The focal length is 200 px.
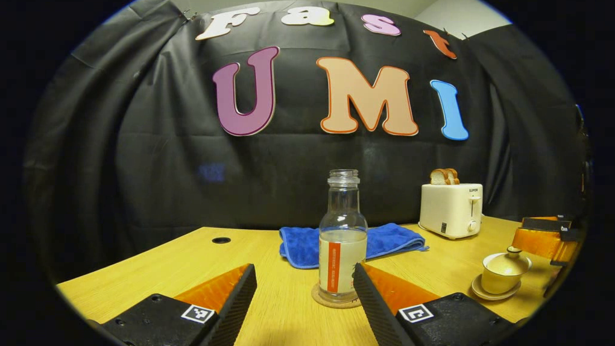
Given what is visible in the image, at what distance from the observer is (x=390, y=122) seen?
0.564 meters

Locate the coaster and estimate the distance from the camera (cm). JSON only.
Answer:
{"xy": [321, 301], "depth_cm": 19.3}

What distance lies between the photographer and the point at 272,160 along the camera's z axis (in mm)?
571

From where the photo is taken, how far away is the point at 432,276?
0.712 feet

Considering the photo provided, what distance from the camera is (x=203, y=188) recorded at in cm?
57.4

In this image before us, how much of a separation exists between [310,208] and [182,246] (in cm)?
38.8

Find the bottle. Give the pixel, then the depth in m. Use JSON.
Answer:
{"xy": [343, 237], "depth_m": 0.190}

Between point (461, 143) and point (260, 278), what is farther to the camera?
point (461, 143)

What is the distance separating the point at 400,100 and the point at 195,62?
2.612 feet

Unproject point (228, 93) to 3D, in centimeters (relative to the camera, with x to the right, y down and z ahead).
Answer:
(-26.6, -31.2, 56.5)

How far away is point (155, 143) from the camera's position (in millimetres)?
546

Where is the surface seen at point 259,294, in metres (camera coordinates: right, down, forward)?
(-0.067, 0.190, 0.212)

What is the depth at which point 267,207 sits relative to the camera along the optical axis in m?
0.576

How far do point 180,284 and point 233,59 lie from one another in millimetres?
774

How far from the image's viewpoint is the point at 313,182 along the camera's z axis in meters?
0.570

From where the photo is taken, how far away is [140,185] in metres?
0.529

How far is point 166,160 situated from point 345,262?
68.2 cm

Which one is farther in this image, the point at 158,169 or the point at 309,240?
the point at 158,169
